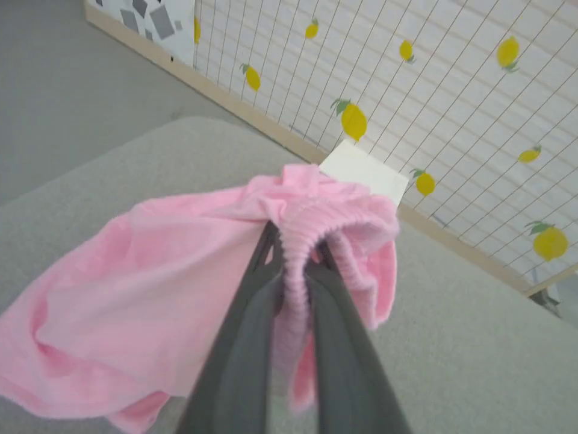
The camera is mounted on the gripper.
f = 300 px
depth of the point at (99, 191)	0.252 m.
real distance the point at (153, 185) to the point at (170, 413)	0.184 m.
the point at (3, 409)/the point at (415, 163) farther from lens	The point at (415, 163).
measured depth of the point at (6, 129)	0.660 m.
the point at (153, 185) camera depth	0.272 m.
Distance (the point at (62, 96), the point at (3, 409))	0.885 m.
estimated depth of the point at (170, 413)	0.173 m.
